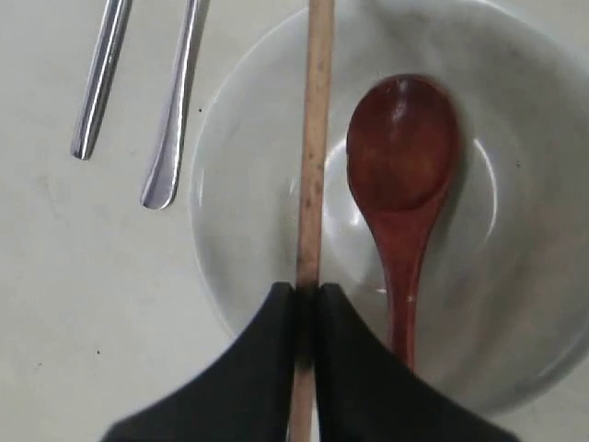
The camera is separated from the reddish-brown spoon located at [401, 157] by 15.6 centimetres.
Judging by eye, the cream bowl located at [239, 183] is 16.6 centimetres from the camera.
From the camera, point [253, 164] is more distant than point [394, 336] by 2.9 centimetres.
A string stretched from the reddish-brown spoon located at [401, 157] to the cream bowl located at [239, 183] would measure 5.8 centimetres.
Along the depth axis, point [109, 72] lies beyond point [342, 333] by 13.8 centimetres.
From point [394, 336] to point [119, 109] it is 17.2 centimetres.
